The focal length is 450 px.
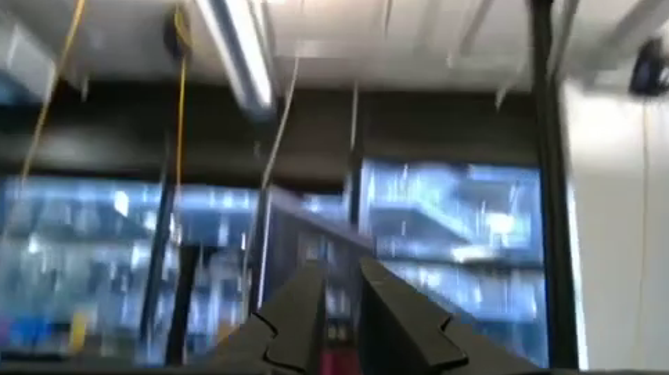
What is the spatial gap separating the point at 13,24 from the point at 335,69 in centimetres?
202.6

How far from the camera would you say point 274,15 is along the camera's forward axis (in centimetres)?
261.7

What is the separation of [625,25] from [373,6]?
4.721 feet

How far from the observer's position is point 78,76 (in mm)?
3093

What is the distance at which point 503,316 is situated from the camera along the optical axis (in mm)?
2989

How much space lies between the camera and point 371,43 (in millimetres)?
2846

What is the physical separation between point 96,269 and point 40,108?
1.25 metres

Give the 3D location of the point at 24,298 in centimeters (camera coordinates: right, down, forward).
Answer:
(-202.4, 72.1, 272.5)

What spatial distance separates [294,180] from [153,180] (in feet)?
3.16

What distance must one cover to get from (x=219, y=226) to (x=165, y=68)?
3.744 feet

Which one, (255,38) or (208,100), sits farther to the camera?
(208,100)

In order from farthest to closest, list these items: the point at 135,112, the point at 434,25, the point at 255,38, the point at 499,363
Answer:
the point at 135,112 → the point at 434,25 → the point at 255,38 → the point at 499,363

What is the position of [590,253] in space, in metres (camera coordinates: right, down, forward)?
(1.537, 0.404, 2.810)

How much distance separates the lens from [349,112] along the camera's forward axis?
324.2 cm

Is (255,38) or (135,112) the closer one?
(255,38)

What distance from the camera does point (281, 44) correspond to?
9.356 ft

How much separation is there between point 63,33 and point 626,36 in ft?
11.02

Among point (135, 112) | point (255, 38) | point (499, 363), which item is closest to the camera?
point (499, 363)

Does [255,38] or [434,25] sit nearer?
[255,38]

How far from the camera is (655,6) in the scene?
2.46m

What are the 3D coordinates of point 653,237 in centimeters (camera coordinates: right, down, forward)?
(192.5, 30.6, 285.5)

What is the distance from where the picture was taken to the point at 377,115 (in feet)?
10.75

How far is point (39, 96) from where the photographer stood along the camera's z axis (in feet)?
9.18
